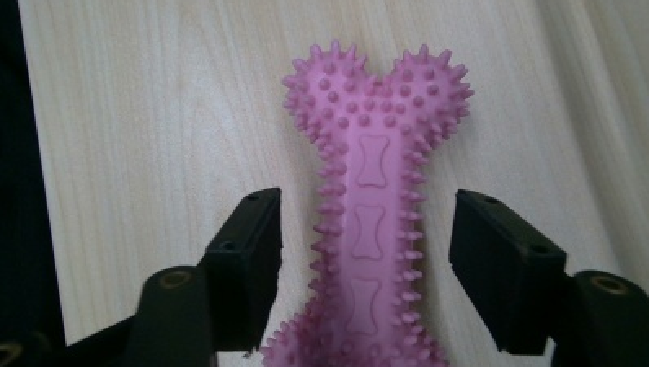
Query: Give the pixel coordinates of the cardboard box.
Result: Not visible
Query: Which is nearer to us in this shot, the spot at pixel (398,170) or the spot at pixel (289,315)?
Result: The spot at pixel (398,170)
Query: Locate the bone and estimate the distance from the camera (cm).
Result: (370,194), 10 cm
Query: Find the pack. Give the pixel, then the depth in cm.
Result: No pack in this image
